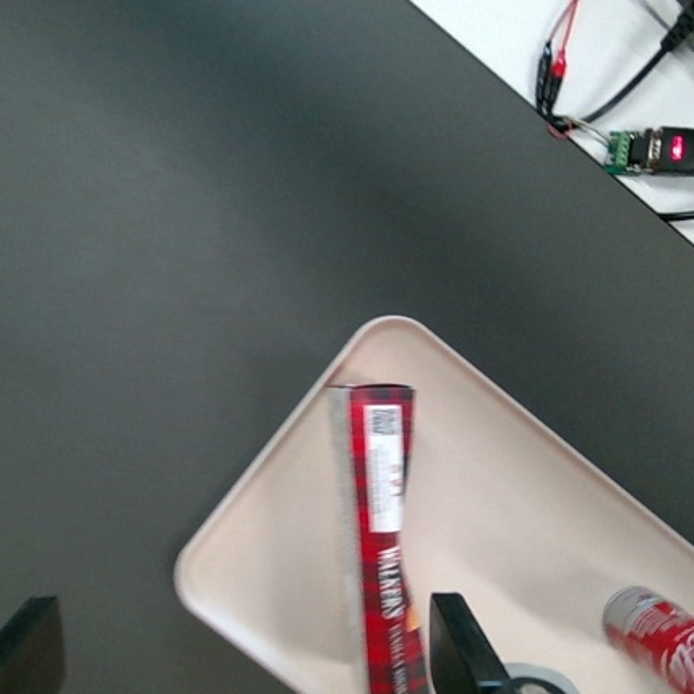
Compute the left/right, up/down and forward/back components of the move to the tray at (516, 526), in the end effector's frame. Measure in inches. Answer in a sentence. Go 7.3 in to the right, 3.7 in down and 11.6 in forward.
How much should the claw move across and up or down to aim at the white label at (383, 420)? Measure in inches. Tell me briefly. Approximately 2.7 in to the right and 0.2 in up.
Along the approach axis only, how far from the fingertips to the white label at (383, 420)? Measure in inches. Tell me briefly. Around 7.8 in to go.
